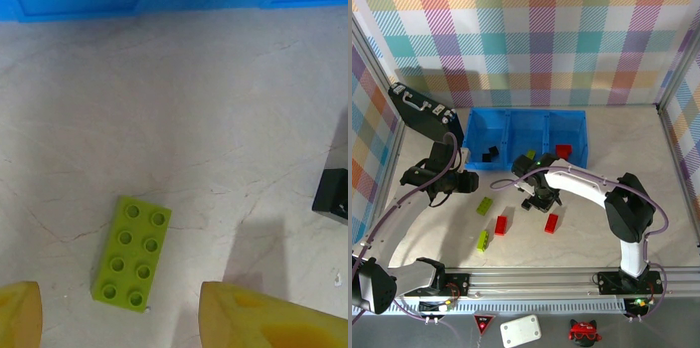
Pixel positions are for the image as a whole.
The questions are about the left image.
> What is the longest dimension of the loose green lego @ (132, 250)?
6.2 centimetres
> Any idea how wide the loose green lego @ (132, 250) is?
3.3 centimetres
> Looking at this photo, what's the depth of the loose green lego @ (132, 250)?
23.2 centimetres
